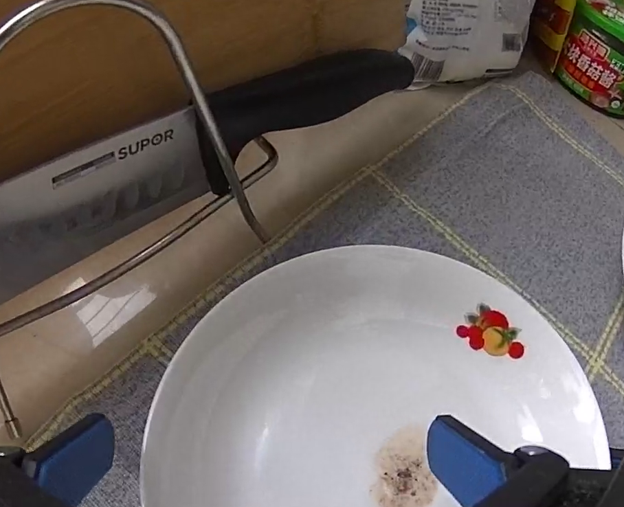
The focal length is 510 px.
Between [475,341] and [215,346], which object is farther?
[475,341]

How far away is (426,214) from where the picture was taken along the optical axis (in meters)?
0.269

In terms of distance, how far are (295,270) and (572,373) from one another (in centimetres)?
12.5

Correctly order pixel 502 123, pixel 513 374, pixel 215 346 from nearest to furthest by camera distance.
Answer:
pixel 215 346 → pixel 513 374 → pixel 502 123

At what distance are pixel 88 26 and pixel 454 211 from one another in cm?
20.5

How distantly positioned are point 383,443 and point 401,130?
0.190 m

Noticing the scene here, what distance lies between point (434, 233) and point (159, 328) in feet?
0.478

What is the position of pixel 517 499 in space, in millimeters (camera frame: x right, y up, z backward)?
(35, -40, -73)

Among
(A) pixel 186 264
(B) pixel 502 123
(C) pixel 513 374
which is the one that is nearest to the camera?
(C) pixel 513 374

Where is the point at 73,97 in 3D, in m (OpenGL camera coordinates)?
(-0.074, 0.050, -0.144)

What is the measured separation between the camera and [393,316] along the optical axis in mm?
216

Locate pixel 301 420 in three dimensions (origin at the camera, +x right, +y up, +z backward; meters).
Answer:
(-0.004, -0.065, -0.193)

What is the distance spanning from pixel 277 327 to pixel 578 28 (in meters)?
0.331

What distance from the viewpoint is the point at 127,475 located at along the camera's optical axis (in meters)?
0.175

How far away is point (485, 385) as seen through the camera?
8.27 inches

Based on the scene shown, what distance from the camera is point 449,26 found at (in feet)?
0.972

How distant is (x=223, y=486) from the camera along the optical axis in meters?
0.173

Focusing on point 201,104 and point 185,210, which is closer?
point 201,104

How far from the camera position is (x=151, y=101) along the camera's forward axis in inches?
6.55

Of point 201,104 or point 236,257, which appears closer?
point 201,104

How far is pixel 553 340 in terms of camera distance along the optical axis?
200 mm

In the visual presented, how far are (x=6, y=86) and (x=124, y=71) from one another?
0.041m

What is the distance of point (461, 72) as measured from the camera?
0.328 m
